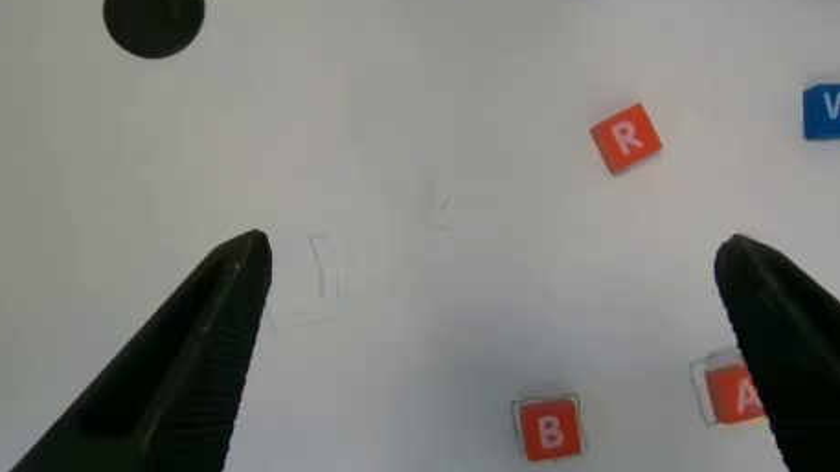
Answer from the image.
- required jaw opening for the block at pixel (627, 140): 32 millimetres.
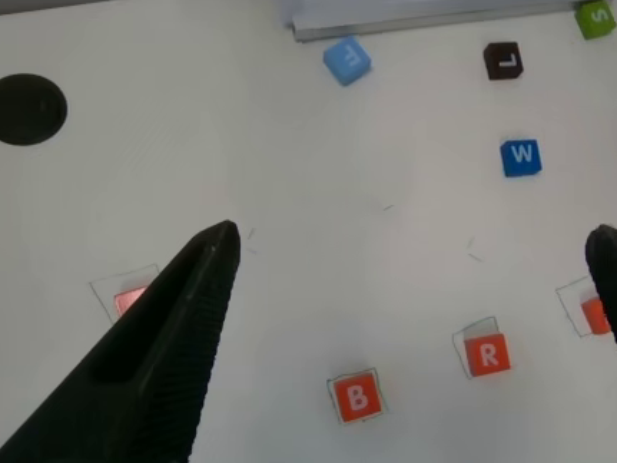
- required jaw opening for the orange tile at pixel (486, 349): 32 millimetres.
